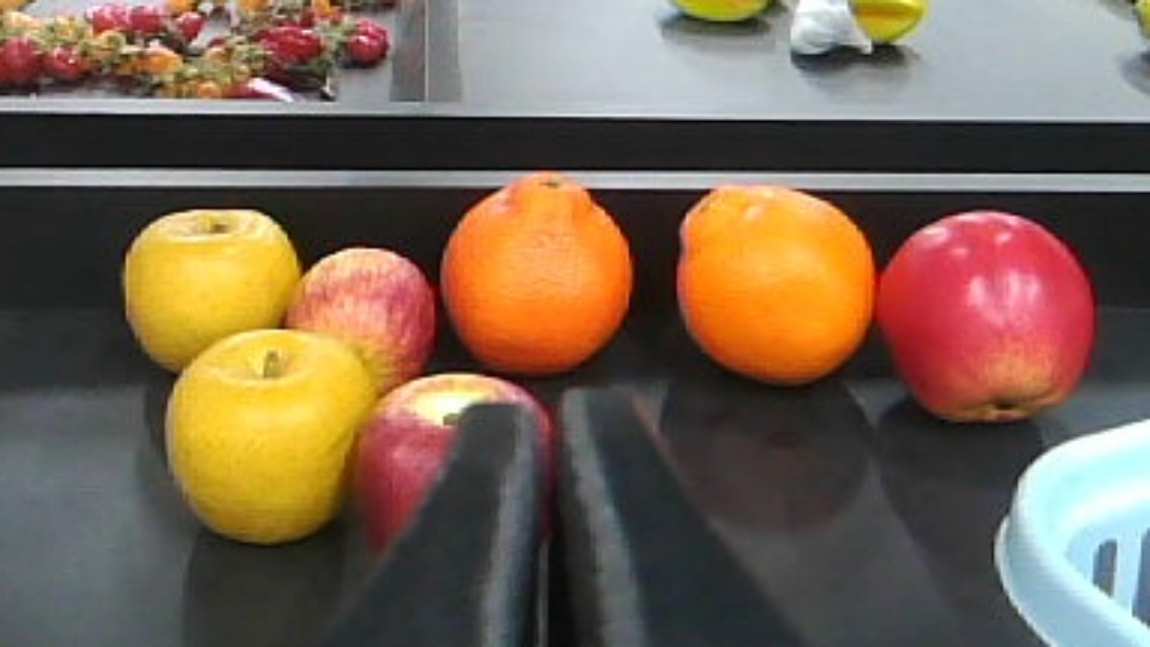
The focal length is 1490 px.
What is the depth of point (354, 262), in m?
0.673
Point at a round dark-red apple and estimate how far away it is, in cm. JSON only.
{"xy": [983, 307], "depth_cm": 64.6}
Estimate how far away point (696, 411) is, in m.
0.686
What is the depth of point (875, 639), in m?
0.541
